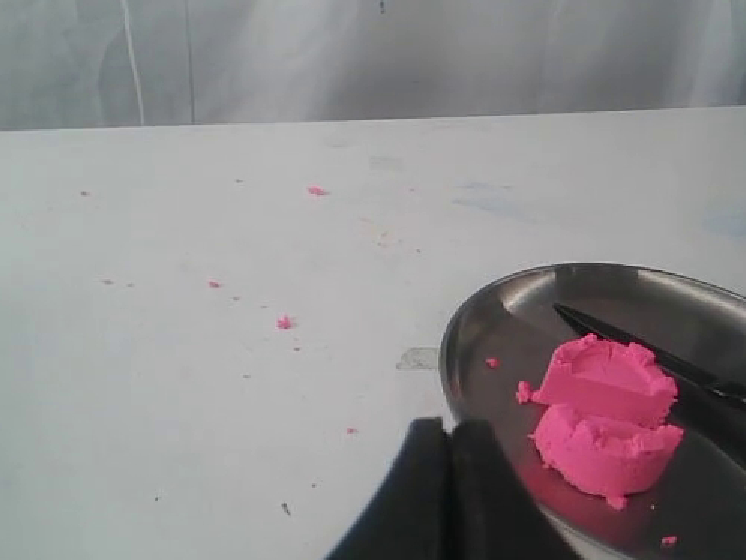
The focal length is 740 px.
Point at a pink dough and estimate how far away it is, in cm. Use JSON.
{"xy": [614, 380], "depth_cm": 38.9}
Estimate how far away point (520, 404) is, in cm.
40.1
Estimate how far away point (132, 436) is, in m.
0.348
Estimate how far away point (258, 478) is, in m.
0.335
